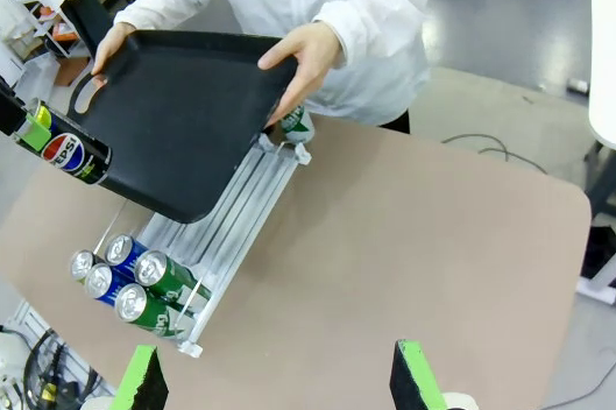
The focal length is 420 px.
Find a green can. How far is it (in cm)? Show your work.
Location: (137, 308)
Endpoints: (139, 328), (160, 299)
Size in pixels = sqrt((160 - 139)**2 + (328 - 299)**2) = 36 px
Physical size ~ 4.7 cm
Distance from the camera = focal length * physical size / size in pixels = 420 * 4.7 / 36 = 54.8 cm
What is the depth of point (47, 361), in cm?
86.8
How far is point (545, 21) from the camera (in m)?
1.810
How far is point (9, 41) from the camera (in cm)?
319.5
